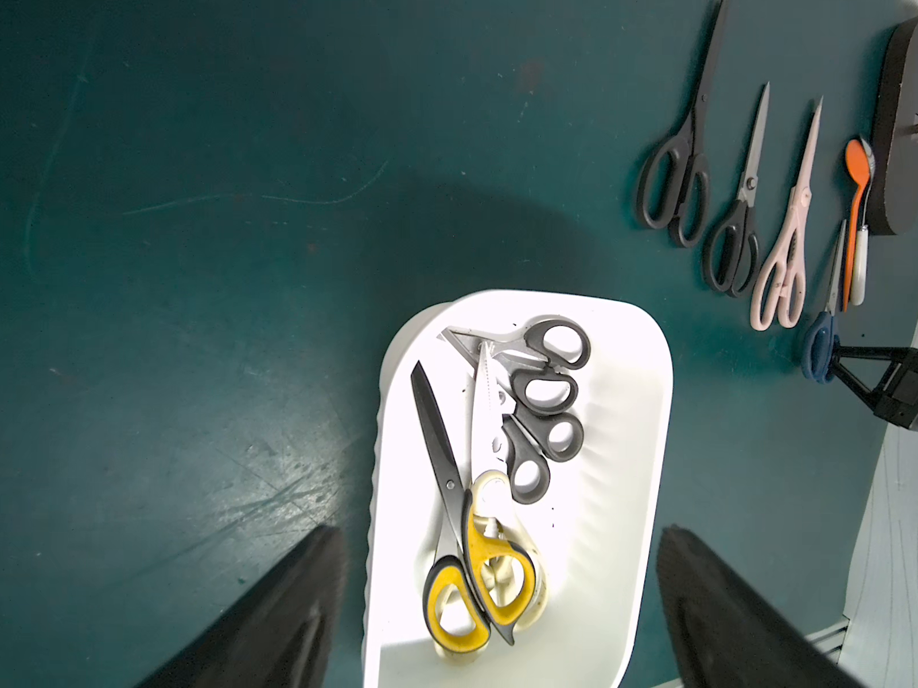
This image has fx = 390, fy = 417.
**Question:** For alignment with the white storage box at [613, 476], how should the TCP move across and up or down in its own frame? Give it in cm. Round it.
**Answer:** 7 right; 10 down

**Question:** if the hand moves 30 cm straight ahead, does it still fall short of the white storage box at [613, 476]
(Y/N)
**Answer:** N

